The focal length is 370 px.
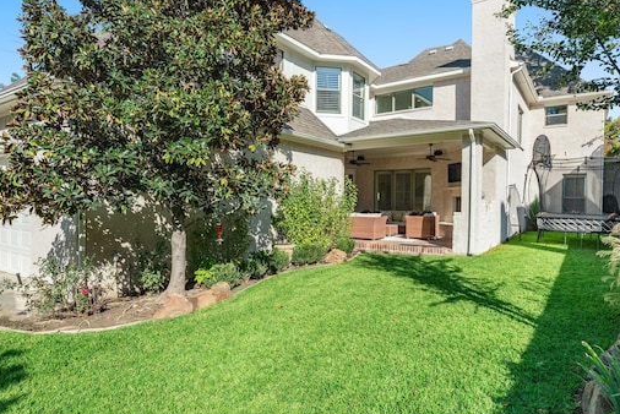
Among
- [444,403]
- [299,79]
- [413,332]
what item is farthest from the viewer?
[299,79]

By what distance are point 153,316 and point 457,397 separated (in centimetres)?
481

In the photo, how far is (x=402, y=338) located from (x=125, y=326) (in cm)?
409

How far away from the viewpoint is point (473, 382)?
354 cm

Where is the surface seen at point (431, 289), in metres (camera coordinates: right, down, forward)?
(2.25, 1.51, 6.81)

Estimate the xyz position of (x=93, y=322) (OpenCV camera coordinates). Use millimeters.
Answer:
(-3387, 1816, 6104)

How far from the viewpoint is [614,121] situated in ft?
82.7

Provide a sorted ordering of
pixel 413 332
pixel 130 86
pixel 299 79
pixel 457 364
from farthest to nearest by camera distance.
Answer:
pixel 299 79 > pixel 130 86 > pixel 413 332 > pixel 457 364

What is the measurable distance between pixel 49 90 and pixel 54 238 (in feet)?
11.4

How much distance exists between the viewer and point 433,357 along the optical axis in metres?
4.11

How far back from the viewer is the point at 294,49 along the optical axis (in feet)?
40.7

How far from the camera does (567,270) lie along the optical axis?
8.23m

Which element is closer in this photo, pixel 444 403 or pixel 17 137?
pixel 444 403

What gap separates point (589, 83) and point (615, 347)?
3.34 meters

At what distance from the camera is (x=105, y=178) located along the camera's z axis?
17.6 feet

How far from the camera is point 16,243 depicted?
9.29m

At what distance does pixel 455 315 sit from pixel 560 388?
199 cm

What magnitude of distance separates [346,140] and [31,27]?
8744mm

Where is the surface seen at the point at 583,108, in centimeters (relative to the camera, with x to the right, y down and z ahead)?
(398, -143, 523)

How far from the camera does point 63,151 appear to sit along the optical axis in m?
5.28

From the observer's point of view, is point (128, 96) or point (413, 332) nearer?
point (413, 332)

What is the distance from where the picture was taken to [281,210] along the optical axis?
34.0ft

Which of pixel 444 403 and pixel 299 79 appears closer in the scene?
pixel 444 403
